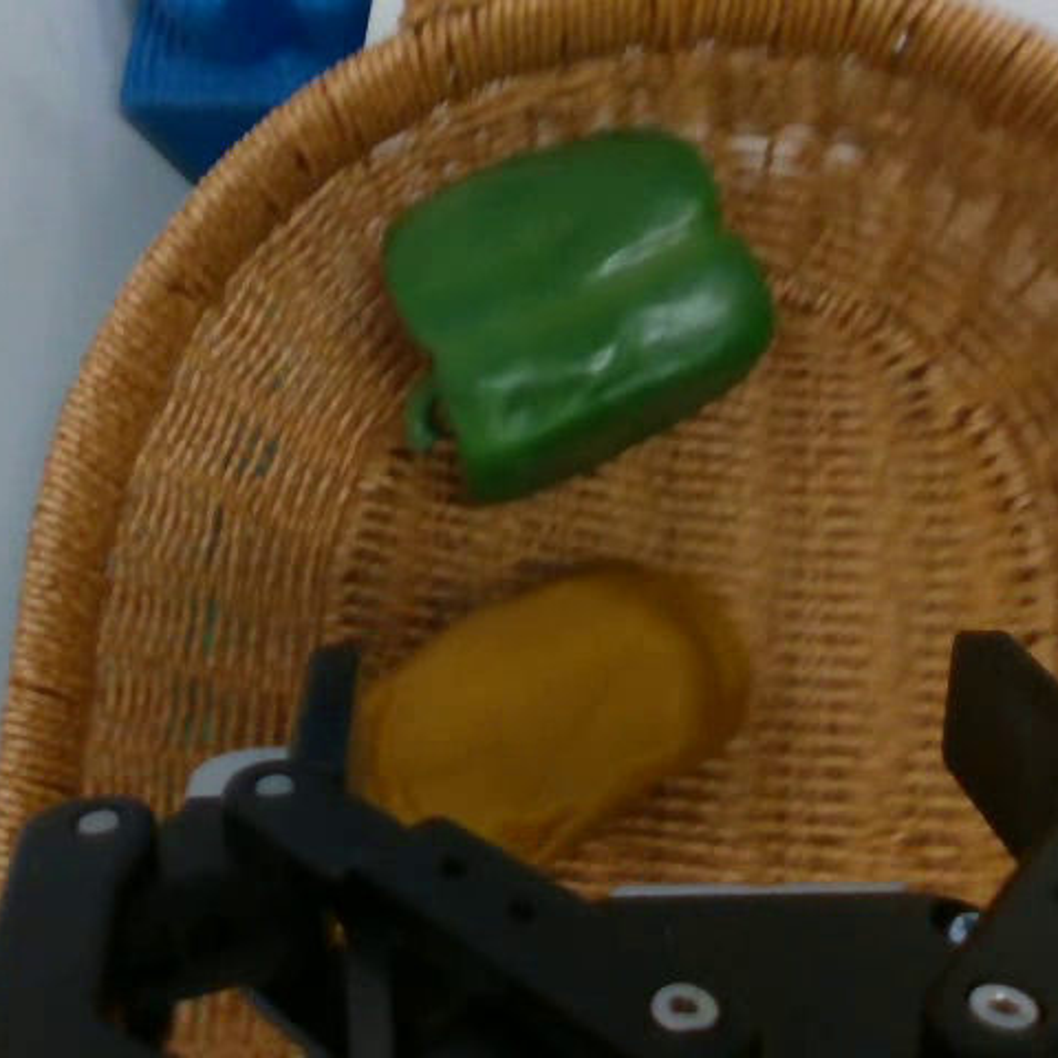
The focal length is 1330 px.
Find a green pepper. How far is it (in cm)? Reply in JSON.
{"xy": [576, 292], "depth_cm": 27.8}
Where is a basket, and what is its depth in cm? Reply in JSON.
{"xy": [920, 474], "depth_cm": 31.0}
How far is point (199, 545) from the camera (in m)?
0.324
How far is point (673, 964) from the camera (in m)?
0.098
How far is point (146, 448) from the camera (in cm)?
30.7
